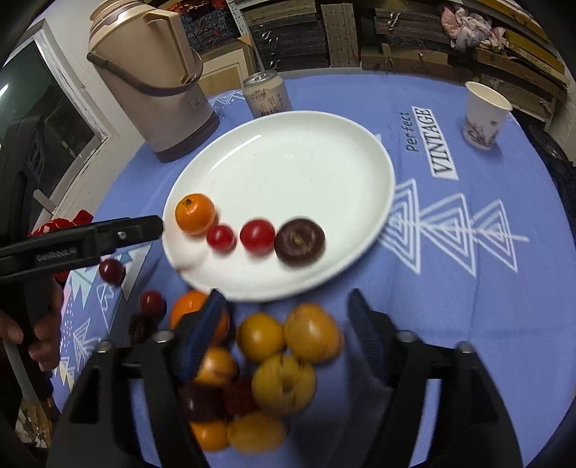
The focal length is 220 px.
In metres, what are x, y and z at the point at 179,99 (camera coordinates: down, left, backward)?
(-0.240, 0.183, -0.298)

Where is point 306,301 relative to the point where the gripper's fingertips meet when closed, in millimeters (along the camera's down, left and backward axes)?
(17, -17, -52)

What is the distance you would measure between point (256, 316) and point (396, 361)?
4.38 inches

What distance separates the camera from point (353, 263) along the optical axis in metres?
0.186

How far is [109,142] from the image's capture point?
0.928 metres

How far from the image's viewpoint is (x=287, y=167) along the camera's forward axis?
26.2 centimetres

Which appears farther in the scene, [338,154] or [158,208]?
[158,208]

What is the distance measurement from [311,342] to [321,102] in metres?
0.373

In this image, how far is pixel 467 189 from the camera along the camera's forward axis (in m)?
0.185

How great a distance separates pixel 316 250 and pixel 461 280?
0.136 m

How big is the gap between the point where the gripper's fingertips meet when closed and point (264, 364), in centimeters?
5.3

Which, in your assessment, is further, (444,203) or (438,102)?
(438,102)

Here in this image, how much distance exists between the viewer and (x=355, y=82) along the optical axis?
1.169 ft

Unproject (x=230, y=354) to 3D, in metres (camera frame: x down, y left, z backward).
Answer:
(0.102, 0.047, -0.171)

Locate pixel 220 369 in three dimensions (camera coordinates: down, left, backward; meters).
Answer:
(0.103, 0.050, -0.145)

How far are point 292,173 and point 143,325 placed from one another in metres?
0.242

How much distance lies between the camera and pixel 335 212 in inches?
8.27

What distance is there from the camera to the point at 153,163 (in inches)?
15.96

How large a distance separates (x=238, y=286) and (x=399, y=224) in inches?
6.24

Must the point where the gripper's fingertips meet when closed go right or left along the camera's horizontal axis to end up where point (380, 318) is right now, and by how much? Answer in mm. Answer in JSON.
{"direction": "right", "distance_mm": 40}

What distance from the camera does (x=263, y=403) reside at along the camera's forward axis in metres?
0.118

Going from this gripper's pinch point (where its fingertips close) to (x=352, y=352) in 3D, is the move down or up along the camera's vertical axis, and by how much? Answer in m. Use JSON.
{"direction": "down", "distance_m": 0.053}

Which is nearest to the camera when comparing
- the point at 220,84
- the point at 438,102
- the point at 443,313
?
the point at 443,313

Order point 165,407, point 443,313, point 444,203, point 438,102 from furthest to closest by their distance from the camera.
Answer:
point 438,102 > point 444,203 > point 443,313 > point 165,407

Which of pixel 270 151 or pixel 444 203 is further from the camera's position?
pixel 270 151

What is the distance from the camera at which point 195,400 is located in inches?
4.86

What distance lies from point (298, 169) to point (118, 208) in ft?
1.221
